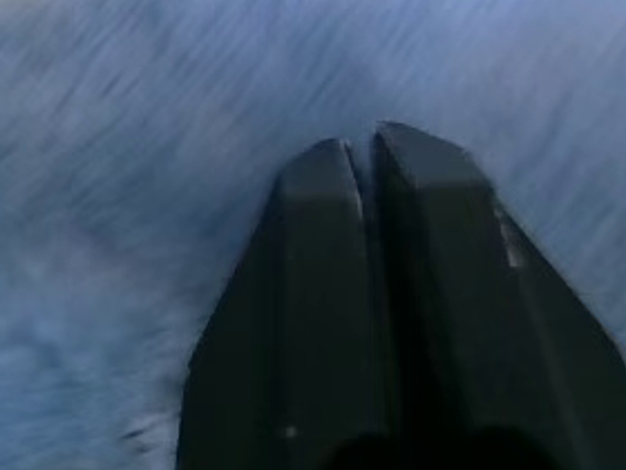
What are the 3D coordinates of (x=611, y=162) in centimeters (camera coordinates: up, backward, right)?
(0.9, -10.2, 3.4)

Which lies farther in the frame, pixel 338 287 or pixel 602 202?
pixel 602 202

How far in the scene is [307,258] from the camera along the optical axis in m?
0.071

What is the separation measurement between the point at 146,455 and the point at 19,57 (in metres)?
0.049

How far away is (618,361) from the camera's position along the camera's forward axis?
6.8 cm

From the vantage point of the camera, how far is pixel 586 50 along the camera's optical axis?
108mm

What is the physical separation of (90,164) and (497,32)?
2.07 inches

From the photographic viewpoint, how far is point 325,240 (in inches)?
2.86

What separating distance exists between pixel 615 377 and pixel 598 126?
0.045m

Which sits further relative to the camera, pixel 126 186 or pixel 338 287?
pixel 126 186

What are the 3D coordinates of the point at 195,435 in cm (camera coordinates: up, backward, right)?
(-1.4, -6.3, -0.8)

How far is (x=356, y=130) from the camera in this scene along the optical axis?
0.102 metres

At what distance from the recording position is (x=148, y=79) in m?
0.102

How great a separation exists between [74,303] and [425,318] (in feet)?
0.123

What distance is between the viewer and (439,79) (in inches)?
4.21

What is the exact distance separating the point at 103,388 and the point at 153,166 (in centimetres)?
2.5

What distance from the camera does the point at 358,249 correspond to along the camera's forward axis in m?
0.073

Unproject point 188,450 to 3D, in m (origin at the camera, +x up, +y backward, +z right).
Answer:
(-0.015, -0.063, -0.009)

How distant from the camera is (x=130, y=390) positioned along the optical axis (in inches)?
3.31
